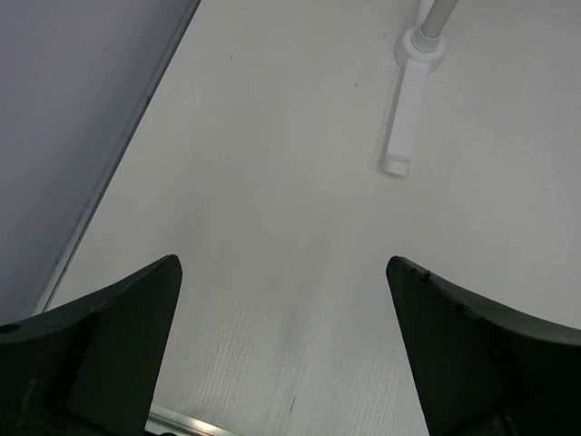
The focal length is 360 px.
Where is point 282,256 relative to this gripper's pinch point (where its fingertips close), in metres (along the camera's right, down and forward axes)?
(-0.008, 0.020, 0.241)

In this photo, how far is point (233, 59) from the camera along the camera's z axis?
46.9 centimetres

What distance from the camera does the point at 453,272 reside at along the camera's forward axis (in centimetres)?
38.2

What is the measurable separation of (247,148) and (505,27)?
391mm

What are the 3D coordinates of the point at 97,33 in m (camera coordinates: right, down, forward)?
(-0.218, -0.211, 0.392)

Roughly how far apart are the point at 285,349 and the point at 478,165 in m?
0.31

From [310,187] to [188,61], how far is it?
0.799 ft

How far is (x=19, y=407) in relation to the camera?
6.3cm

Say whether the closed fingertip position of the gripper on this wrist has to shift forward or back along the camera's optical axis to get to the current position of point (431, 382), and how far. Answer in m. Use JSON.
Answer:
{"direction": "back", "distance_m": 0.040}

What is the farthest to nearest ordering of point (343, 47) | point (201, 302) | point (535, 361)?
point (343, 47)
point (201, 302)
point (535, 361)

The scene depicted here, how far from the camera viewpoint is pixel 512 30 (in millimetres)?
477

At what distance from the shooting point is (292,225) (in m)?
0.40

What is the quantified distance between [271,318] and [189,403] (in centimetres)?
11.6

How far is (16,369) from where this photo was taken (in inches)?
2.38

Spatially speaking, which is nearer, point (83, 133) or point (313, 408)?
point (313, 408)

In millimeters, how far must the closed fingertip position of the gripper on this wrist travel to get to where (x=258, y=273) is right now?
242

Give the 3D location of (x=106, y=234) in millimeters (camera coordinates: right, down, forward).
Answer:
(-211, 15, 401)

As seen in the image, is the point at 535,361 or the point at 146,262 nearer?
the point at 535,361

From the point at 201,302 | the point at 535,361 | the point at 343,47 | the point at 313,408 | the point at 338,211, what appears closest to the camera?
the point at 535,361

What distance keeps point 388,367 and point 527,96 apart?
0.38m

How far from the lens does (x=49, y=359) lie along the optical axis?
0.07 metres

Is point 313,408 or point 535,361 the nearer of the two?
point 535,361

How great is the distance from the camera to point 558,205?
403 millimetres

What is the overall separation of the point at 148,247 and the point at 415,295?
34.0cm

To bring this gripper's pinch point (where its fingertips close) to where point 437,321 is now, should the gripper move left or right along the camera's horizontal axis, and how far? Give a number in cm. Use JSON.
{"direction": "right", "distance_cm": 4.5}

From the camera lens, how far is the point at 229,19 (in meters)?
0.49

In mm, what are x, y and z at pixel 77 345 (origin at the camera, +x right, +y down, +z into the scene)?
(-48, 28, 78)
